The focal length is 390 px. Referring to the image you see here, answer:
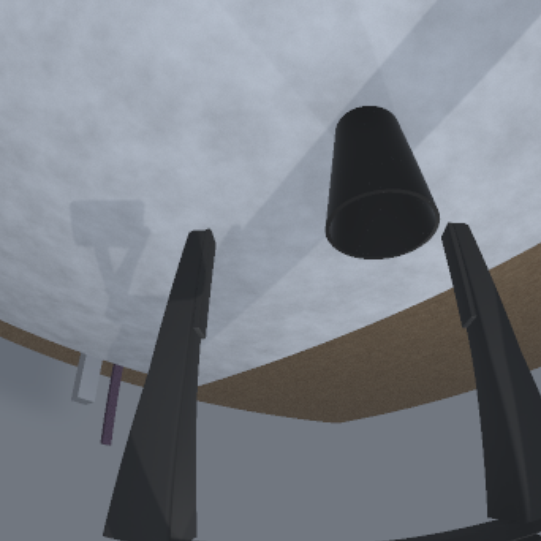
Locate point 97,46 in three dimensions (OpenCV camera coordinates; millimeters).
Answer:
(-133, -157, 239)

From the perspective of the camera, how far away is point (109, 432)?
2.51m

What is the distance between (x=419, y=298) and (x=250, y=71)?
1.359 feet

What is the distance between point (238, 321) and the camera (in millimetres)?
638

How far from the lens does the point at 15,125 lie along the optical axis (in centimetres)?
30.5

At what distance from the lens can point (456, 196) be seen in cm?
35.6

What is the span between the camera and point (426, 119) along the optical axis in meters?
0.28

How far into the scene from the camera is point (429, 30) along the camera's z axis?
213 mm

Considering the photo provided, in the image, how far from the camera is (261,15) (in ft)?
0.71

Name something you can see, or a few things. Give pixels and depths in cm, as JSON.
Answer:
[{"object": "cup", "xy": [374, 170], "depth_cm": 22.7}]

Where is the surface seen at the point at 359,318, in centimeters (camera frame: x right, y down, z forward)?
(13.9, 7.8, 61.0)

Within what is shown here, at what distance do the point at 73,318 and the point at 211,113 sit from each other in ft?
1.90

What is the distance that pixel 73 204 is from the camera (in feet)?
1.32
